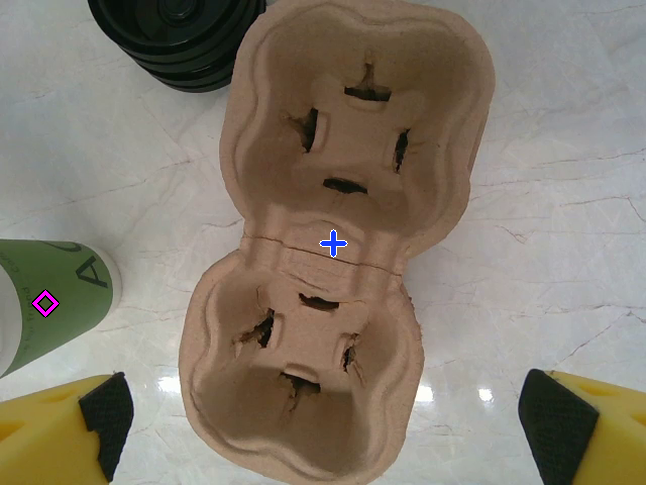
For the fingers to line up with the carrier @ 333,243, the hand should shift 4 millimetres to the right.
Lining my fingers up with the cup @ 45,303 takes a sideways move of 155 millimetres to the left.
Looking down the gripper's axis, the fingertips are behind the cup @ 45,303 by 114 millimetres.
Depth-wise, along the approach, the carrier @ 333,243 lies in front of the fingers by 79 millimetres.
